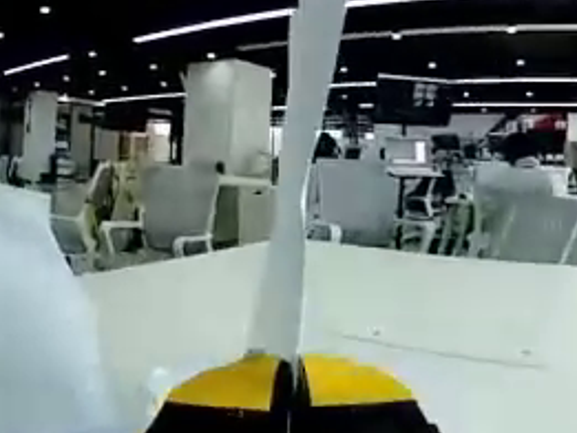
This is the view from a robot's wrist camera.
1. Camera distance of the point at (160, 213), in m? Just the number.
2.75
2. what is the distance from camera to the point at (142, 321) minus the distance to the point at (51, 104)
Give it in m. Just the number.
-4.34
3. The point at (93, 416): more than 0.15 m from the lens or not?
Yes.
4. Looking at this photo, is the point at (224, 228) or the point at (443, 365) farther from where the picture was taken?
point at (224, 228)
